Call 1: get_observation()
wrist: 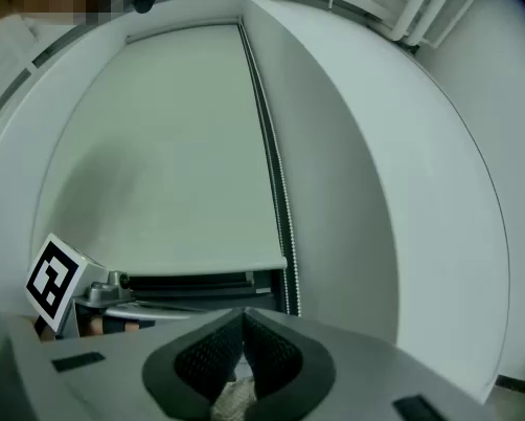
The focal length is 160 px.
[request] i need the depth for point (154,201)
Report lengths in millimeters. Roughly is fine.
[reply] 309 mm
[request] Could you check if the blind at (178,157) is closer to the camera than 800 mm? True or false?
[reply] true
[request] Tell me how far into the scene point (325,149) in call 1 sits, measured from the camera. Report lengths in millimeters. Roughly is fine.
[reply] 189 mm
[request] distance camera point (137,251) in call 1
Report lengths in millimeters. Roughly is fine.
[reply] 274 mm
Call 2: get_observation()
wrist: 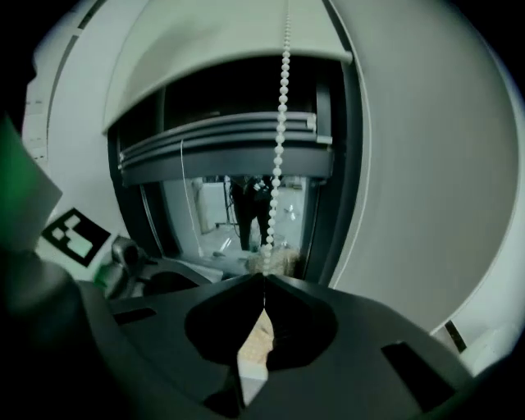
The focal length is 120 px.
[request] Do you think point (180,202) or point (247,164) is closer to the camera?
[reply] point (247,164)
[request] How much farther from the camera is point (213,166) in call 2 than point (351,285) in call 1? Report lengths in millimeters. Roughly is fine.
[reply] 125 mm
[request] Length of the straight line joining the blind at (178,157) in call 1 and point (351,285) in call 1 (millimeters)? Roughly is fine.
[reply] 415 mm
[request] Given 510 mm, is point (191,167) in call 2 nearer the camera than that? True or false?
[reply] true
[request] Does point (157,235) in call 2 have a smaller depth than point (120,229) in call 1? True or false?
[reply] false
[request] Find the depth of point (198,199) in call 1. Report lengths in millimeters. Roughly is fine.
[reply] 322 mm
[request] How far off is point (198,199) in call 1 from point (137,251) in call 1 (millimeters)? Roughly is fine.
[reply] 180 mm
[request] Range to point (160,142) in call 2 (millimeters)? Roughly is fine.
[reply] 248 mm
